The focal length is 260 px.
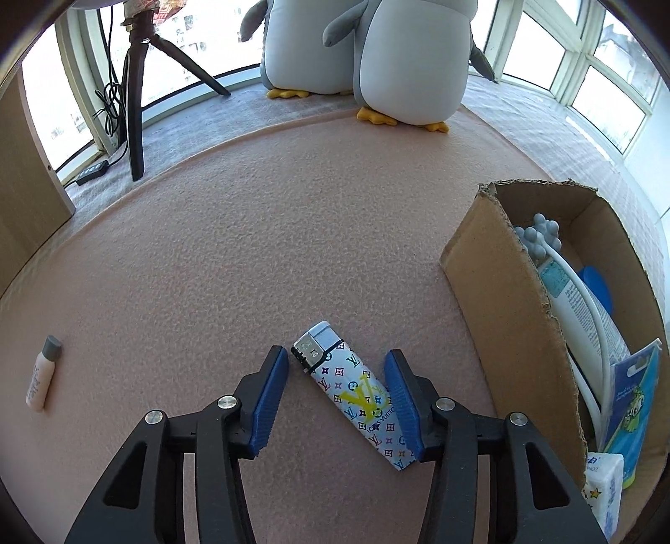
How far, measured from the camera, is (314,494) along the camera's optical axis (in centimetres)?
9.3

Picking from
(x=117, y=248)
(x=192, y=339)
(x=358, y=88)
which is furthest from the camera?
(x=358, y=88)

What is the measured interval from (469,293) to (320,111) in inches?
9.84

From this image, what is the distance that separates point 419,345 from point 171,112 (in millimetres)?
427

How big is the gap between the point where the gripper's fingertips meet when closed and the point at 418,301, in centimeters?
5.4

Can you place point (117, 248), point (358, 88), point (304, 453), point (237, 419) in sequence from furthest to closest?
point (358, 88) > point (117, 248) > point (304, 453) > point (237, 419)

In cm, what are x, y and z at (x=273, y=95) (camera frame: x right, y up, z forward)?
(-8.2, 24.7, 26.1)

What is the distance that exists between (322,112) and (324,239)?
18.4 centimetres

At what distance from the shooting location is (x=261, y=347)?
0.414ft

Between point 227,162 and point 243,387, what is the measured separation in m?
0.19

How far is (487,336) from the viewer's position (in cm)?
11.4

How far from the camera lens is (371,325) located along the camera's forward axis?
13.4cm

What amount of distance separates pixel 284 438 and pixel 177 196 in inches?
7.63

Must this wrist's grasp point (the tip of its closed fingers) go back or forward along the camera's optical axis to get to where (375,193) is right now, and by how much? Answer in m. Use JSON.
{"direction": "forward", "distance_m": 0.047}

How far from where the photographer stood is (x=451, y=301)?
141 millimetres

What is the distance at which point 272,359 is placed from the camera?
10.6cm

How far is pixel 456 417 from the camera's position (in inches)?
2.69

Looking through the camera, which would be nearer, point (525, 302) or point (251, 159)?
point (525, 302)

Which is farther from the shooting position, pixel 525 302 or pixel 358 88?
pixel 358 88

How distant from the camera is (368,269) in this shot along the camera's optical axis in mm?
149

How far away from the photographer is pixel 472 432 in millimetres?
61

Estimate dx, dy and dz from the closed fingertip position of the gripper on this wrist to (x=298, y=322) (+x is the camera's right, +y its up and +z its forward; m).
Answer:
(-0.019, 0.016, 0.003)

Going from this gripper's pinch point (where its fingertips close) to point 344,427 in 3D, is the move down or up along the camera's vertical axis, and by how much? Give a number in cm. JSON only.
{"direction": "down", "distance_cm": 3.3}

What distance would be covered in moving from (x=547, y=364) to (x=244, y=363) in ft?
0.45

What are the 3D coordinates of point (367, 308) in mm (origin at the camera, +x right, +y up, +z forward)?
(17, -12, 138)

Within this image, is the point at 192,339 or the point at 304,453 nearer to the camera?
the point at 304,453

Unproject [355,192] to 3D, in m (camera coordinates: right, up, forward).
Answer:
(0.014, 0.067, 0.177)
